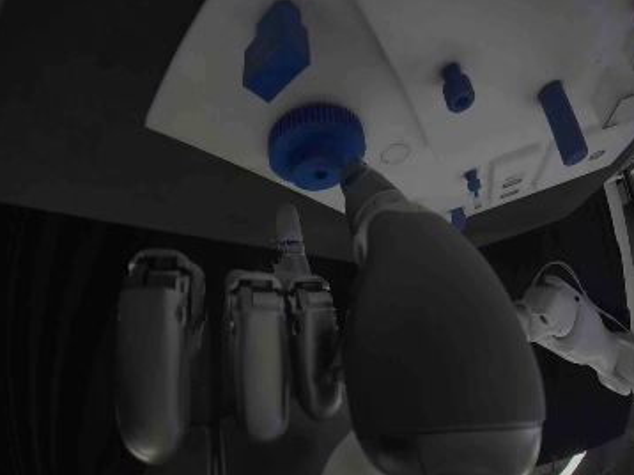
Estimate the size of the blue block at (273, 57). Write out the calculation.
True size ≈ 2.8 cm
Edges: (250, 92), (301, 16)
Apparent size = √((301 - 250)² + (92 - 16)²) = 92 px
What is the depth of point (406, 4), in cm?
6.0
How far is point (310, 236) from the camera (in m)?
0.327
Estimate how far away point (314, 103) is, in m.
0.116
